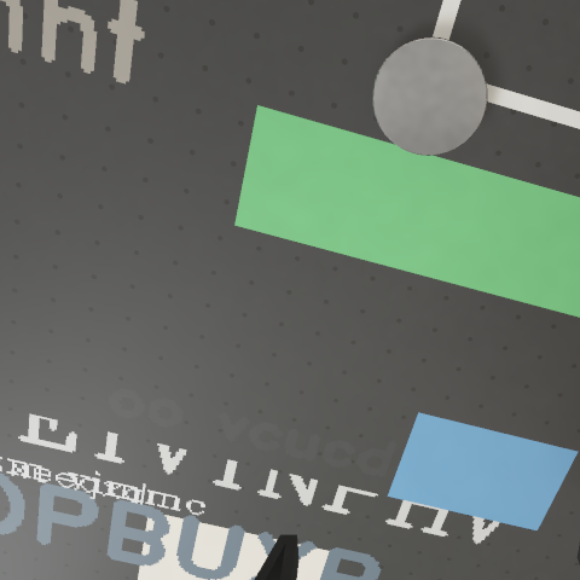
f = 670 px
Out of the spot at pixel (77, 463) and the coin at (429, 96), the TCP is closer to the coin at (429, 96).
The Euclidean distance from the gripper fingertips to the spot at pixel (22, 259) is 10 cm.
